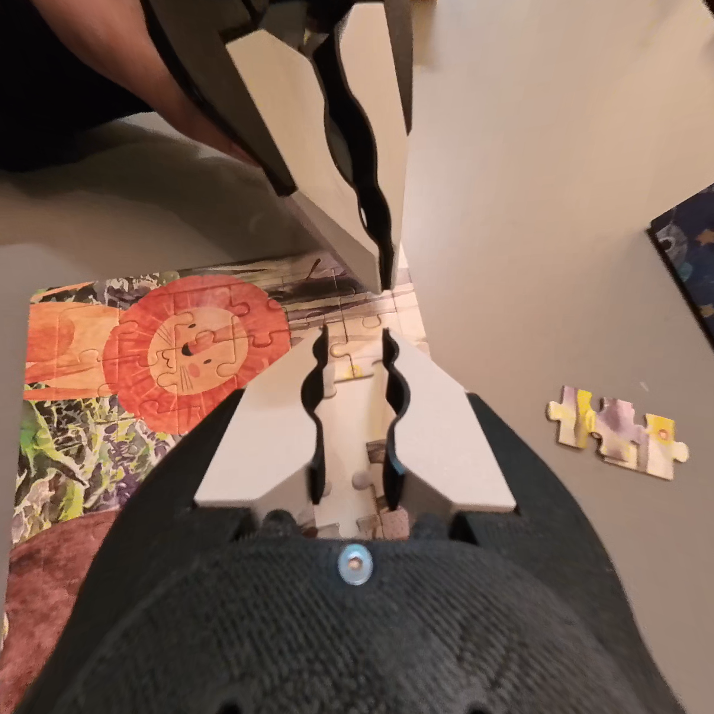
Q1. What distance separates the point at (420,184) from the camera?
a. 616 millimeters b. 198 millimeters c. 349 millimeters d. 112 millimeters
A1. b.

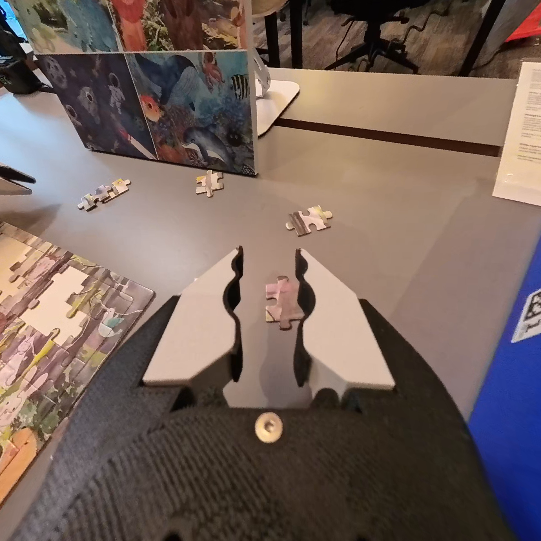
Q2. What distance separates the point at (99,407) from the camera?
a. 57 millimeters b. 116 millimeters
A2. a.

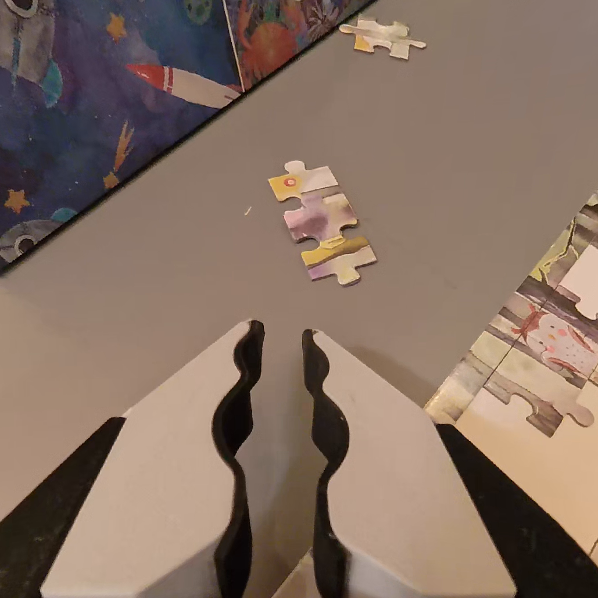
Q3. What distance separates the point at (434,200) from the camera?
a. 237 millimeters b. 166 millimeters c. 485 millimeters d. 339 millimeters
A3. a.

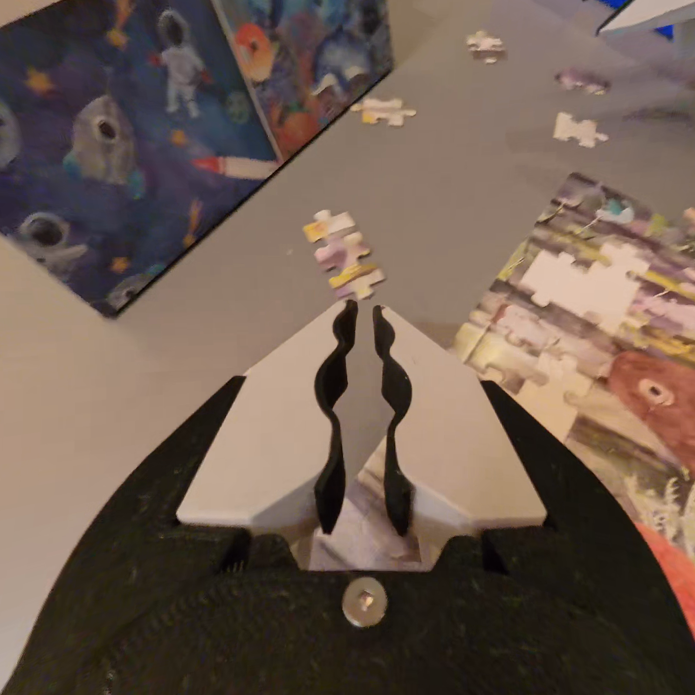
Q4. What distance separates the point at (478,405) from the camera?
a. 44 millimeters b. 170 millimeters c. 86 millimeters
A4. c.

